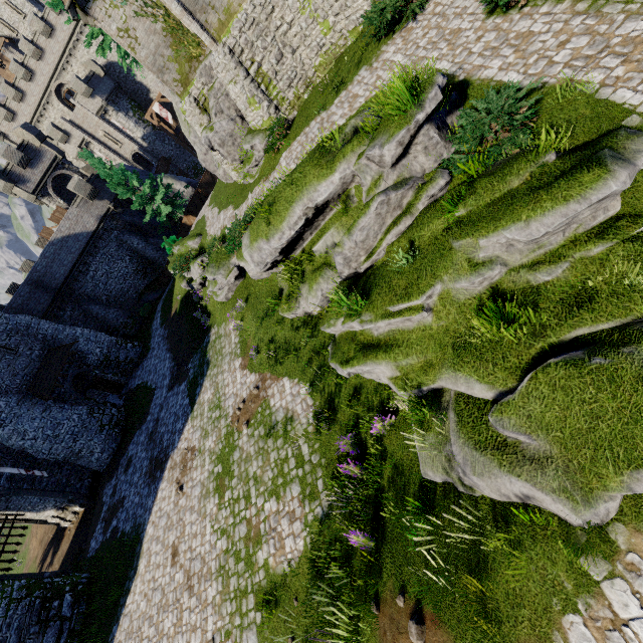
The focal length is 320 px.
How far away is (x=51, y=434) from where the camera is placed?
72.9ft

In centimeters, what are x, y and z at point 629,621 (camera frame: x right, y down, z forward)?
(341, 332, 356)

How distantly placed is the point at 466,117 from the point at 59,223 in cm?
3767

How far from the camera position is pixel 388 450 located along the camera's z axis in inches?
329

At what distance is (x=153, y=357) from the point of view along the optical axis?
1086 inches

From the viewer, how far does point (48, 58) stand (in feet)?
133

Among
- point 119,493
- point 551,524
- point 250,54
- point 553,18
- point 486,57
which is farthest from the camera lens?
point 119,493

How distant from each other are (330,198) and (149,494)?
57.9 feet

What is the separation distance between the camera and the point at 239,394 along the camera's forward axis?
582 inches

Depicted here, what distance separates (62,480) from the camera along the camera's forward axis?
78.9 feet

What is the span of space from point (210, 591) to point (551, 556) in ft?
36.9

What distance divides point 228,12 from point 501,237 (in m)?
18.0

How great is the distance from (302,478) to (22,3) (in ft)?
241

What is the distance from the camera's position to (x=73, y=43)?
1602 inches

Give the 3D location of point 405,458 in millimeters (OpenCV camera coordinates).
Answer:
(2036, 3328, 7801)

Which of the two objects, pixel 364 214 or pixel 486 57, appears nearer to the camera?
pixel 364 214

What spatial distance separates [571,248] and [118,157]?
56450mm

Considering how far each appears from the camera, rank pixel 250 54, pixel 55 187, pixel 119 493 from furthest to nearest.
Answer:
pixel 55 187
pixel 119 493
pixel 250 54

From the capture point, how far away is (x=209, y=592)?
1088 centimetres

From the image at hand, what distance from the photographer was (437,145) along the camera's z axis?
7672mm

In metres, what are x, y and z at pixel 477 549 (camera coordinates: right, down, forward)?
(2.48, 3.62, 5.11)

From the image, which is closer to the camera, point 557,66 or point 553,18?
point 557,66

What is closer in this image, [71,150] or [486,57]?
[486,57]
